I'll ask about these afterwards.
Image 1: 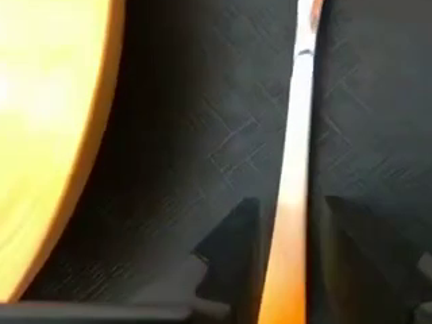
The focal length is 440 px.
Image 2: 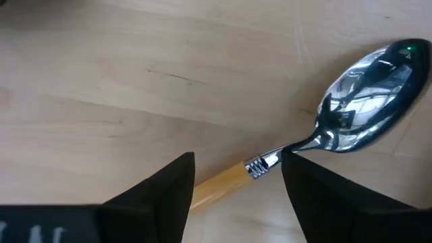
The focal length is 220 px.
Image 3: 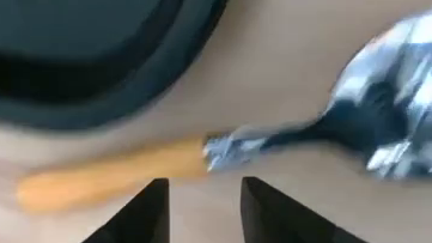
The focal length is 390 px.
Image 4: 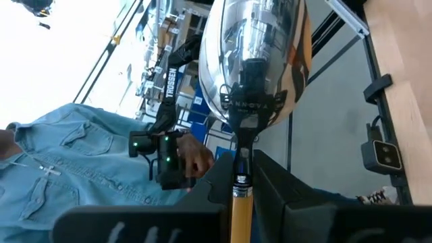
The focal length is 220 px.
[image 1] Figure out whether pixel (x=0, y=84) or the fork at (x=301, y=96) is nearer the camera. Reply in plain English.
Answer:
Of the fork at (x=301, y=96) and pixel (x=0, y=84), the camera is closer to the fork at (x=301, y=96).
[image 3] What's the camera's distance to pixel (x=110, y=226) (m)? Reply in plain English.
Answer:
Seen from the camera, pixel (x=110, y=226) lies at a depth of 0.072 m.
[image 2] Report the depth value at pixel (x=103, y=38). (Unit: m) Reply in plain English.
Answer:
Measured from the camera, pixel (x=103, y=38) is 0.097 m away.
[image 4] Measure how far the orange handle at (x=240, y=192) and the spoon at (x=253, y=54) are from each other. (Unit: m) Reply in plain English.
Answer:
Measured in 3D, the distance from the orange handle at (x=240, y=192) to the spoon at (x=253, y=54) is 0.055 m.
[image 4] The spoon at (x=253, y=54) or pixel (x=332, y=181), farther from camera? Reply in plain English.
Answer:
Out of the spoon at (x=253, y=54) and pixel (x=332, y=181), the one further from the camera is pixel (x=332, y=181).
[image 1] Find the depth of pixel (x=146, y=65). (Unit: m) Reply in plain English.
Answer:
Pixel (x=146, y=65) sits 0.136 m from the camera.
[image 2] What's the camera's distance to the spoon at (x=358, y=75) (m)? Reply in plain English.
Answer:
Looking through the camera, the spoon at (x=358, y=75) is about 0.094 m away.
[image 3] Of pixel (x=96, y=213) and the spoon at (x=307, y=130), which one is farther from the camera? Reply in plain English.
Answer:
Between pixel (x=96, y=213) and the spoon at (x=307, y=130), the one that lies farther from the camera is pixel (x=96, y=213).
